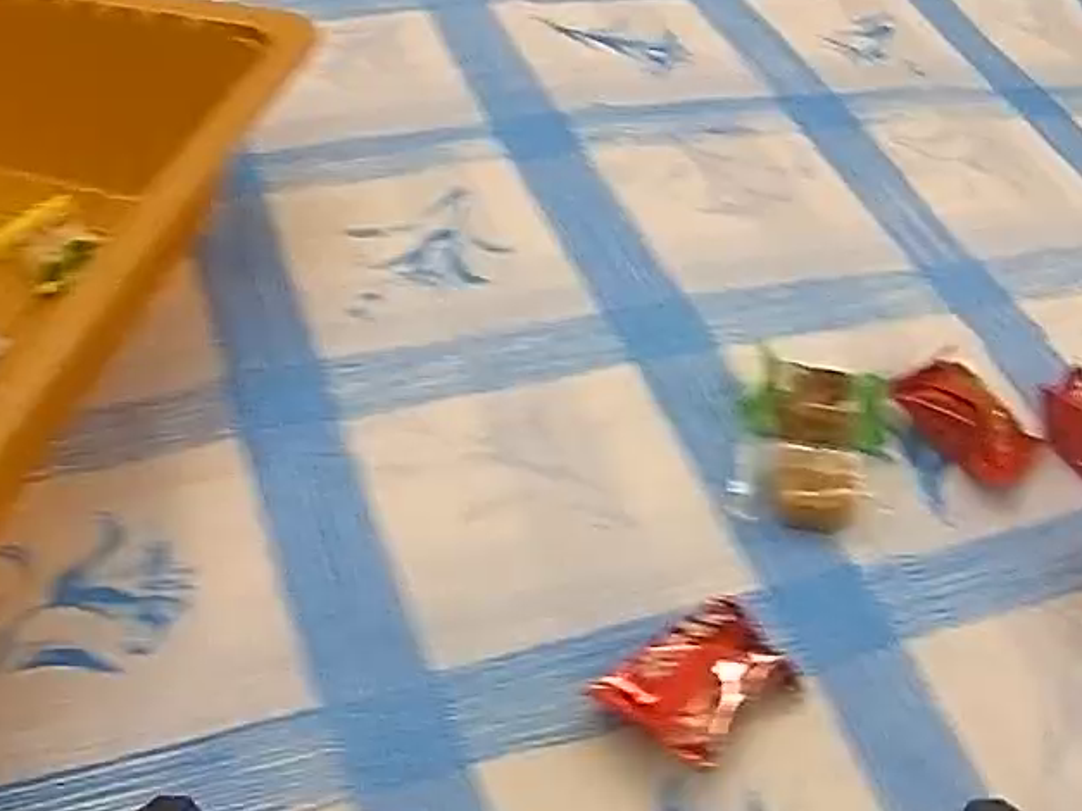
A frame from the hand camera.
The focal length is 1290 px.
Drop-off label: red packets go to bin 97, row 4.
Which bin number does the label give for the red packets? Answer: The label gives bin 97 for the red packets.
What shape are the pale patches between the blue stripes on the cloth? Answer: Roughly square or rectangular
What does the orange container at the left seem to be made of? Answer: It seems to be made of plastic.
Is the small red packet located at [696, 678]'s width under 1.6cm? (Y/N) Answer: N
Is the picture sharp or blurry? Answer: Blurry, as if from motion
